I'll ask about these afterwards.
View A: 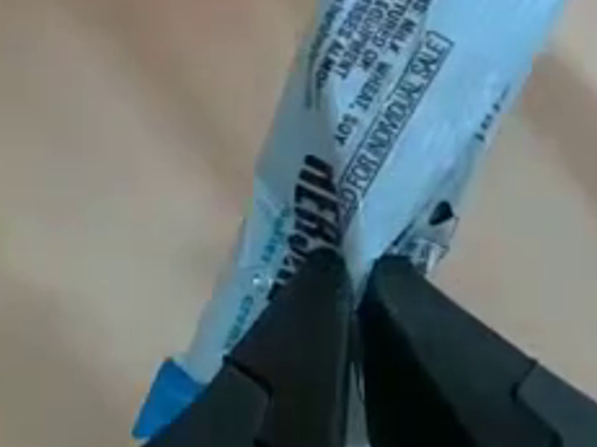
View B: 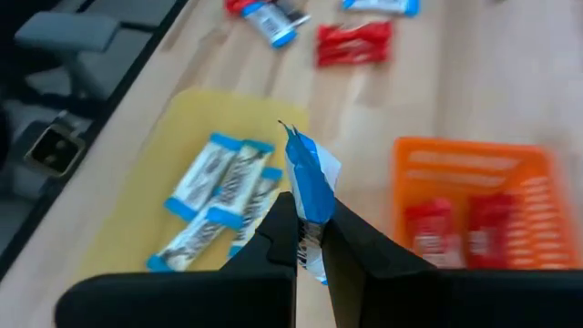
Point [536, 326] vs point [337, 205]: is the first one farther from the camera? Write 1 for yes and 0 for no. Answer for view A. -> 1
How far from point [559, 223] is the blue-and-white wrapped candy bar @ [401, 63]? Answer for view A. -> 109 mm
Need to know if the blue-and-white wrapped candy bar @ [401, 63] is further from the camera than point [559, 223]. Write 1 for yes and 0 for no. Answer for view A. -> 0
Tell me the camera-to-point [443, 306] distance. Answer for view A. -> 91 mm
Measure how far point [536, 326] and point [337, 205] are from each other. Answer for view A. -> 104 mm
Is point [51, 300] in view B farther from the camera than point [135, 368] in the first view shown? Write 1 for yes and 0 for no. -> 1
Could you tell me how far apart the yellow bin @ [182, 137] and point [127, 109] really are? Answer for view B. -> 128 mm
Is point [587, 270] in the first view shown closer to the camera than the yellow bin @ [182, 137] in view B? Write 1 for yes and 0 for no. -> 1
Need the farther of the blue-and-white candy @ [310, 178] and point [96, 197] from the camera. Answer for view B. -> Point [96, 197]
